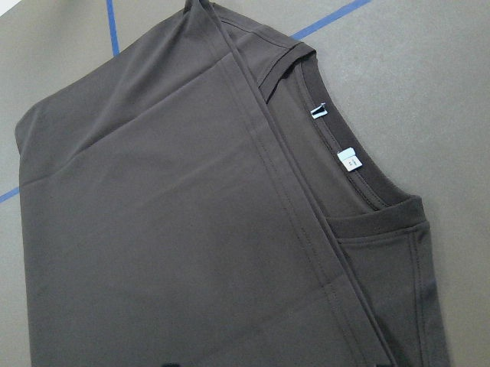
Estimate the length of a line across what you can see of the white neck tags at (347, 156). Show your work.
Actual size ≈ 1.9 cm
Edges: (343, 149), (354, 169)
Apparent size = sqrt((354 - 343)^2 + (169 - 149)^2) = 23 px
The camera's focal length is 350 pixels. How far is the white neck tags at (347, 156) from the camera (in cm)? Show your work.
Depth = focal length * actual size / apparent size = 350 * 1.9 / 23 = 28.9 cm
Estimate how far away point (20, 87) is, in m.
0.538
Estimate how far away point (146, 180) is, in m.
0.369
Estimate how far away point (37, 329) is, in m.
0.360
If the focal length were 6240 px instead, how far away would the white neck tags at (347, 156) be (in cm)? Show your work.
Depth = focal length * actual size / apparent size = 6240 * 1.9 / 23 = 515.5 cm
